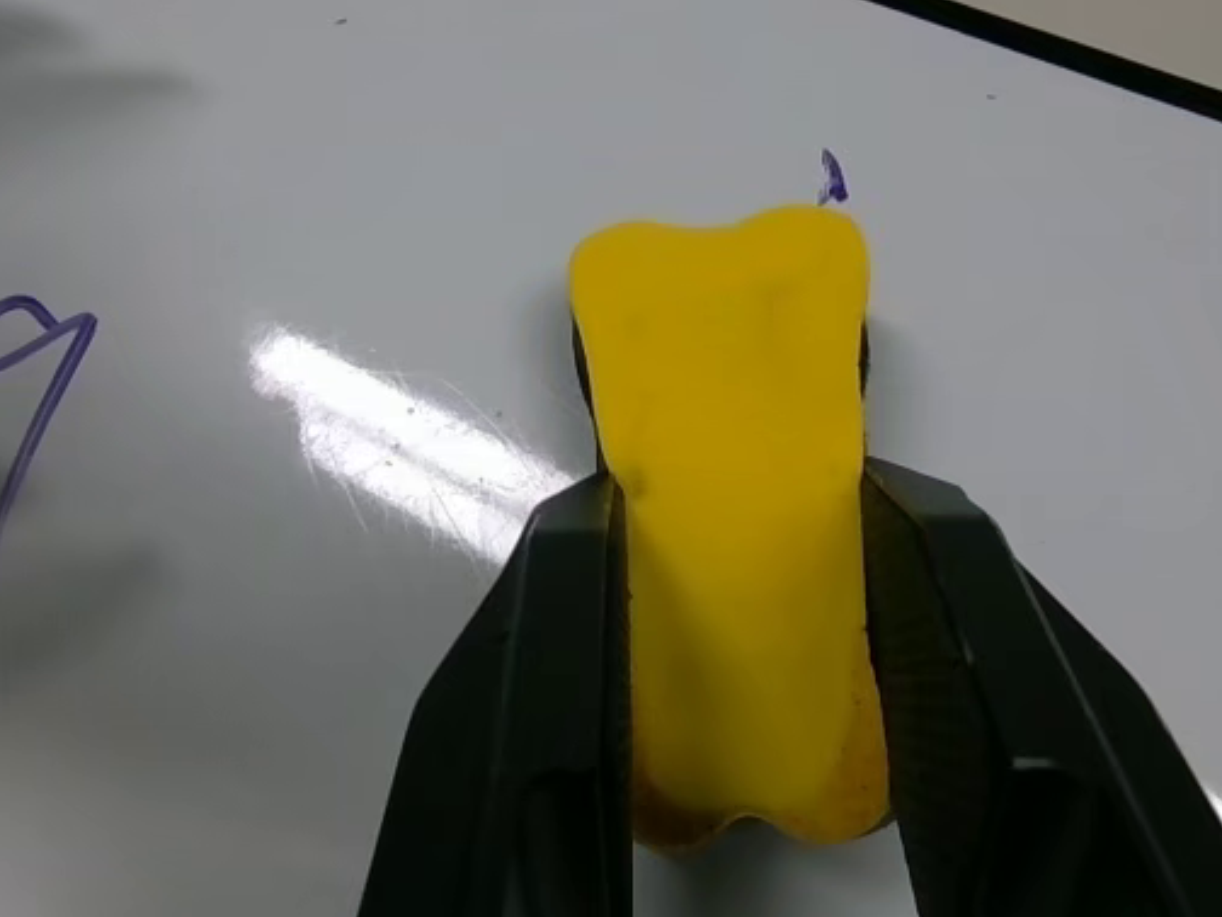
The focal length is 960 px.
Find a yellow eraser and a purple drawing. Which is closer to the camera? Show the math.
Yellow eraser: pixel (718, 331), depth: about 10.7 cm
Purple drawing: pixel (83, 321), depth: about 14.2 cm
Comparison: 10.7 < 14.2
Answer: yellow eraser
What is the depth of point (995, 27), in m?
0.16
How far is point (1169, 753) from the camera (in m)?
0.07
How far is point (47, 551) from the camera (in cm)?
12.9
